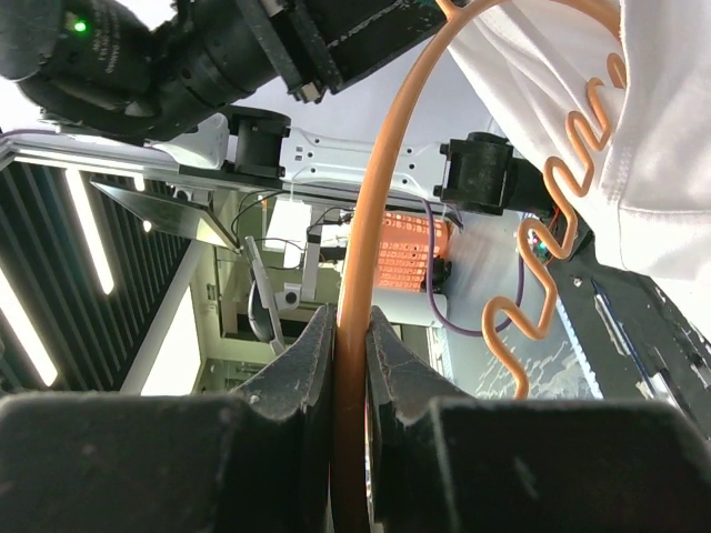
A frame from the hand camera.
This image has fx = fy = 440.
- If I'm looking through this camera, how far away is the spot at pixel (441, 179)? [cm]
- 48.6 centimetres
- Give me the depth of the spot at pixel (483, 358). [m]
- 0.684 metres
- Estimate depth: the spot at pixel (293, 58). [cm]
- 23.3 centimetres
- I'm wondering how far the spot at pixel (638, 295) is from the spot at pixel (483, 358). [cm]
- 33.6 centimetres
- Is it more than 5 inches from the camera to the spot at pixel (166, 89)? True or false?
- True
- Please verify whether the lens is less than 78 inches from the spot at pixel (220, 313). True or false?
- False
